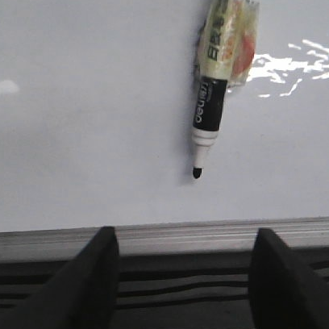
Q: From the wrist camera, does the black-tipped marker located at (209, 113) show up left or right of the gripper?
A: right
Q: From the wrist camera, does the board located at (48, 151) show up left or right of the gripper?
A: left
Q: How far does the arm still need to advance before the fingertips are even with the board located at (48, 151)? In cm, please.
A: 11.7 centimeters
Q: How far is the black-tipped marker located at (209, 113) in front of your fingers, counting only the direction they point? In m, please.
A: 0.098 meters
